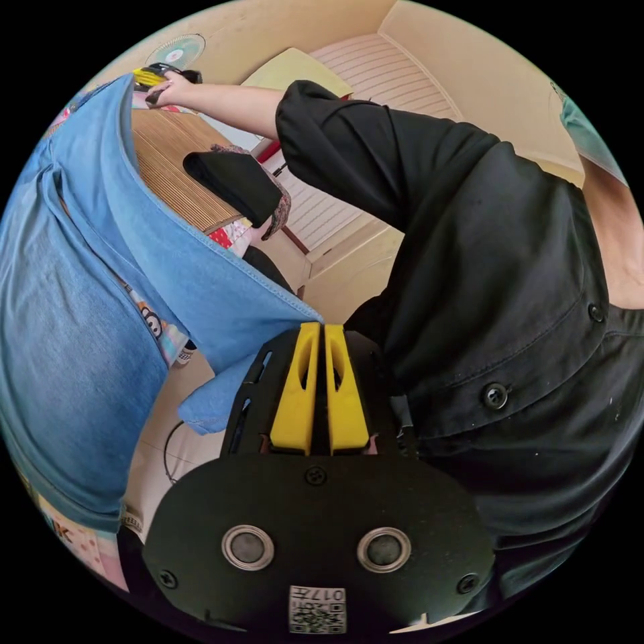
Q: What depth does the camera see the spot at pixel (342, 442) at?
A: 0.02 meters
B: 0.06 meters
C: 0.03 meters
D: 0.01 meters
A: B
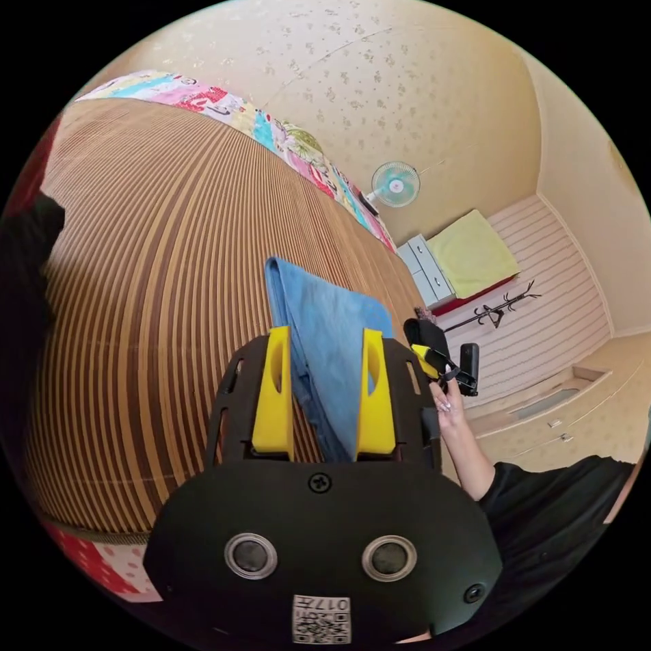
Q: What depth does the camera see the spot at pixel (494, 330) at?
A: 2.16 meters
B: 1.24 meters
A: A
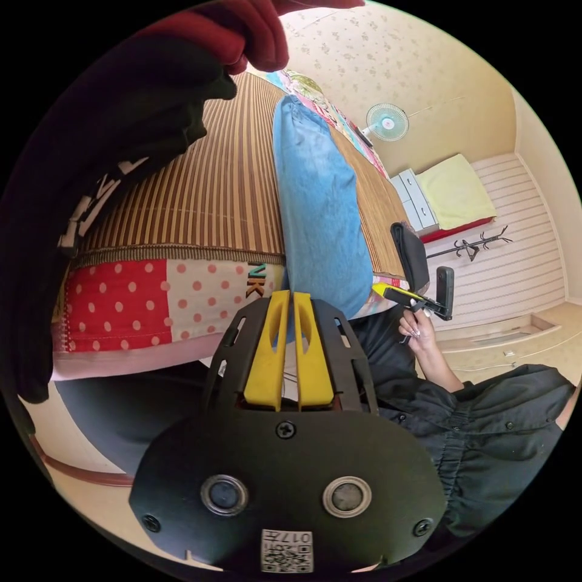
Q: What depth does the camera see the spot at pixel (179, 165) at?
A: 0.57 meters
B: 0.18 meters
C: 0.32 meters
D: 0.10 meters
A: B
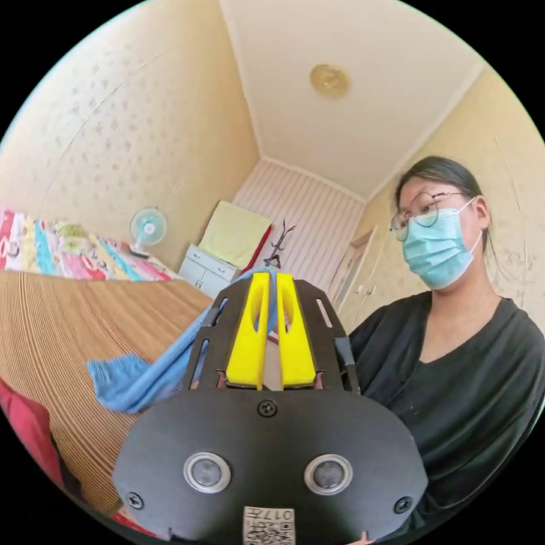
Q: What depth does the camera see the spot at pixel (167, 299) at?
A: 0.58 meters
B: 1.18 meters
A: B
